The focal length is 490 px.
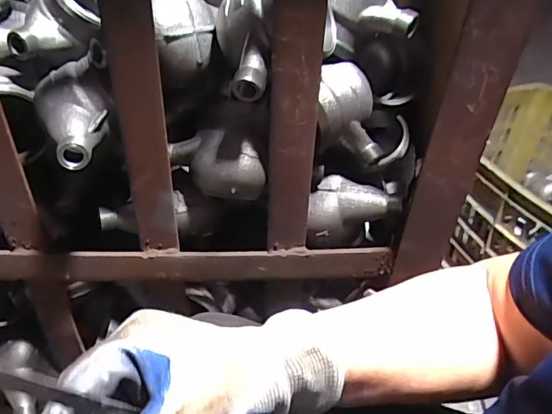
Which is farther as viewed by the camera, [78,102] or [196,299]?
[196,299]

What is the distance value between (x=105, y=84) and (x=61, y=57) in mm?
98

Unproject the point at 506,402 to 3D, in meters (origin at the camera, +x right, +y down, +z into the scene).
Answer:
(0.120, 0.102, 0.263)

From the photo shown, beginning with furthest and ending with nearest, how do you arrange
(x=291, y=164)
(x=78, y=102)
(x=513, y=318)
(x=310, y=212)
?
(x=310, y=212)
(x=291, y=164)
(x=78, y=102)
(x=513, y=318)

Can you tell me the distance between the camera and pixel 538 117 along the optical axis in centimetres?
119.7

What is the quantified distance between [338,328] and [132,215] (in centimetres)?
26.6

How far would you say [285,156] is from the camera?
44.3cm

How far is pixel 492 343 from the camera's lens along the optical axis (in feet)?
1.091

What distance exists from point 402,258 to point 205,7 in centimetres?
31.5

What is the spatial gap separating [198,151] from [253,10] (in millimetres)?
135

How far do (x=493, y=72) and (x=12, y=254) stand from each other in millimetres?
479

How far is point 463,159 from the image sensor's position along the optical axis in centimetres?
43.7

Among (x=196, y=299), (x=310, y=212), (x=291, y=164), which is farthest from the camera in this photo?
(x=196, y=299)

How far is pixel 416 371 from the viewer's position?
0.307 metres

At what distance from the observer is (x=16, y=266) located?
19.85 inches

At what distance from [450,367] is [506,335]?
43 mm

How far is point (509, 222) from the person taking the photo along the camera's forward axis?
0.927m

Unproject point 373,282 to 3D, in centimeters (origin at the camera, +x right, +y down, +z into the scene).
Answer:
(10.8, 8.4, 55.5)

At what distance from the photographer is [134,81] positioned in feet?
1.321

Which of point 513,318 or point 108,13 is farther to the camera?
point 108,13

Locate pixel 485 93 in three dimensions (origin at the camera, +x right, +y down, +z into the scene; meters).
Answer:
(0.163, -0.089, 0.396)

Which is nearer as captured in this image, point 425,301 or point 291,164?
point 425,301

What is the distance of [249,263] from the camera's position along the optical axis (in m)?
0.517
